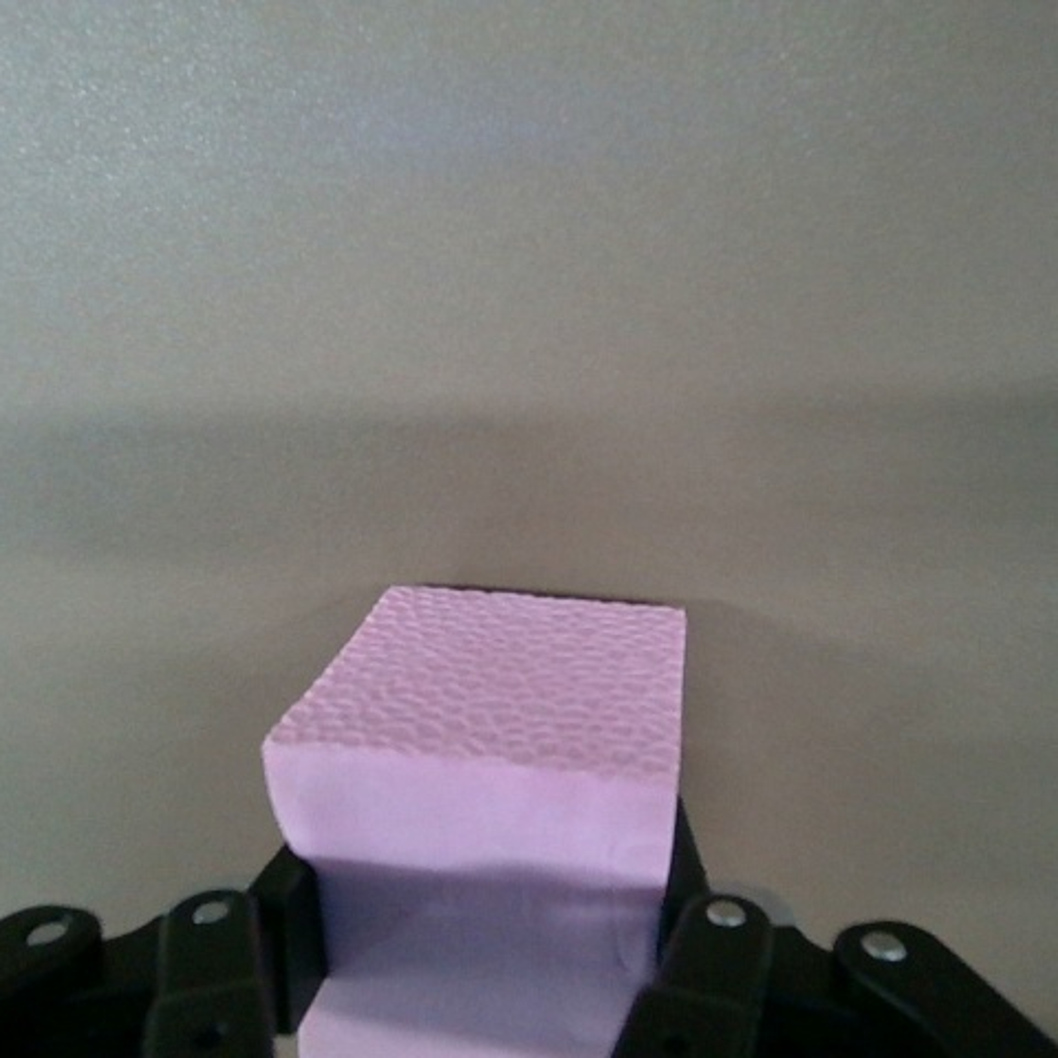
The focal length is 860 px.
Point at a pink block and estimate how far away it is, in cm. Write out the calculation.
Location: (474, 770)
Edges: (277, 818), (672, 834)
Size in the image = √((672 − 277)² + (834 − 818)²) = 395 px
True size ≈ 5.7 cm
Depth = focal length × true size ÷ size in the image = 860 × 5.7 ÷ 395 = 12.4 cm
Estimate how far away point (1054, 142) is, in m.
0.143
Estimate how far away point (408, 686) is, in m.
0.136
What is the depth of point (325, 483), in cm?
17.1
